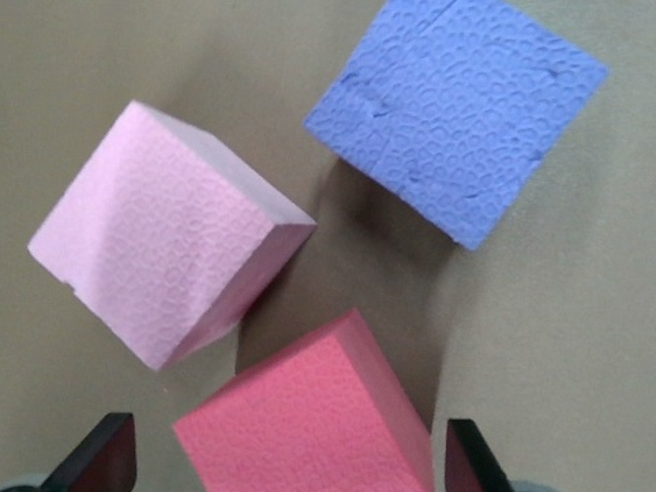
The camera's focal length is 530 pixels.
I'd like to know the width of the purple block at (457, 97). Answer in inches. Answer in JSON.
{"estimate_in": 2.4}
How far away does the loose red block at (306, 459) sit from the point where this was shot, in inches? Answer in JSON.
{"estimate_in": 6.1}
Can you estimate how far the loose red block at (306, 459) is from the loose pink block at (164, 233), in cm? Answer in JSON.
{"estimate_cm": 8.0}
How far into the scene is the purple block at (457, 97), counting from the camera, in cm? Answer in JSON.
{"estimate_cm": 14.5}
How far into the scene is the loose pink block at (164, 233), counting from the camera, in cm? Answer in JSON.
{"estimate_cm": 15.9}
